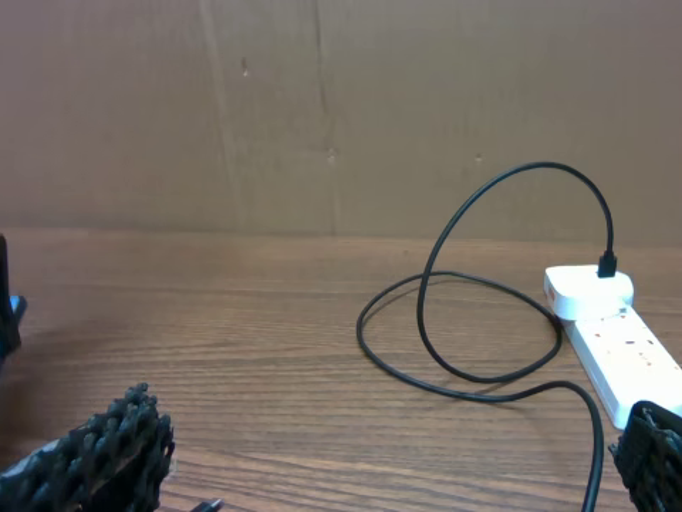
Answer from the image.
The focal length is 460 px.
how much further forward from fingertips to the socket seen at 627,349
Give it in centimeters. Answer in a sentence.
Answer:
The approach depth from the fingertips to the socket seen at 627,349 is about 23.2 centimeters.
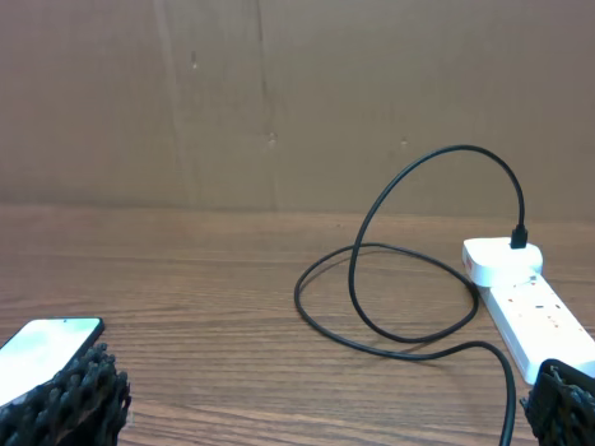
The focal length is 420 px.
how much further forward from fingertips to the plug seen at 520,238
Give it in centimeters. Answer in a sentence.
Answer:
The approach depth from the fingertips to the plug seen at 520,238 is about 29.3 centimeters.
